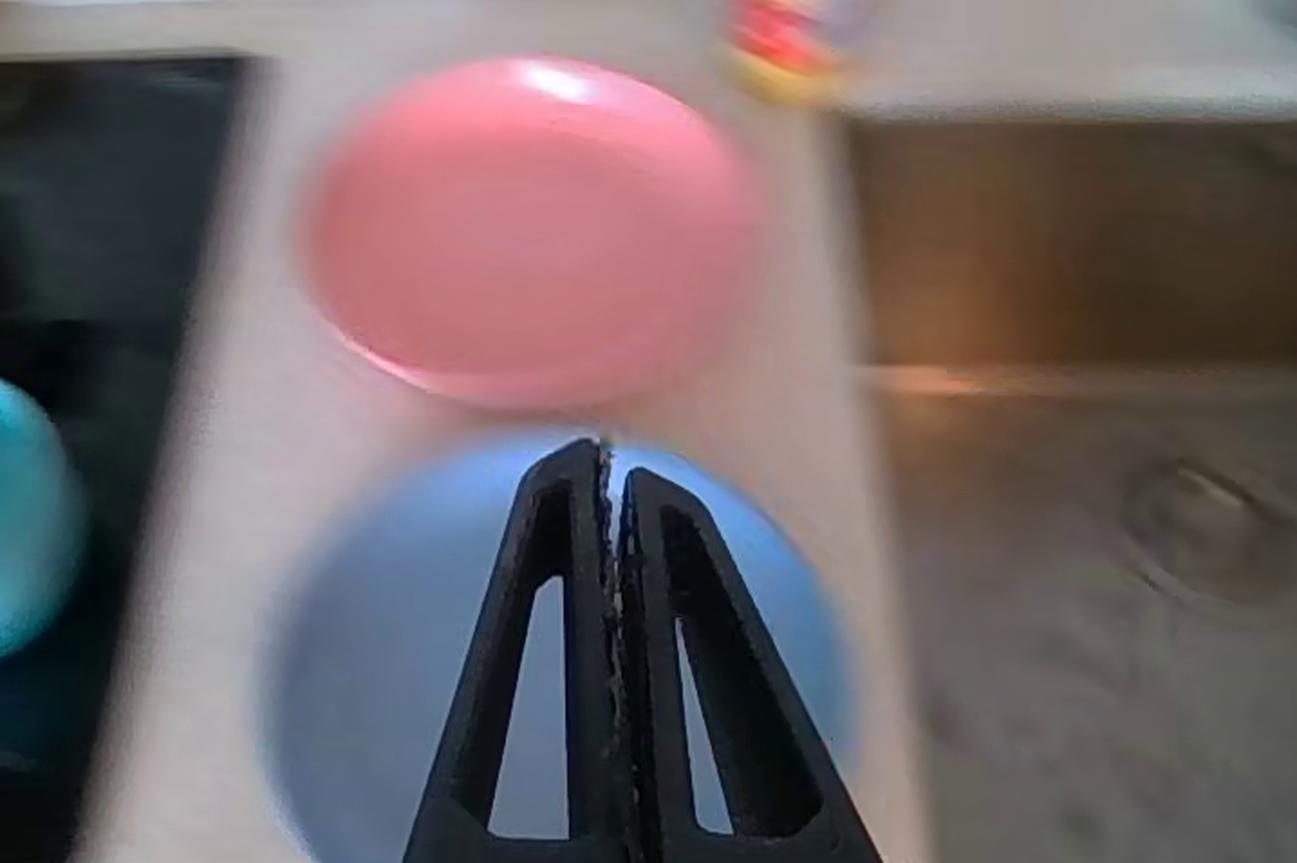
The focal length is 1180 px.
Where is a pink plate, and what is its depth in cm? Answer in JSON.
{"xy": [535, 195], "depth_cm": 56.6}
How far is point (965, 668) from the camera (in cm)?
44.6
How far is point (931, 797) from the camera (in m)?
0.409
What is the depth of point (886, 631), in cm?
43.1
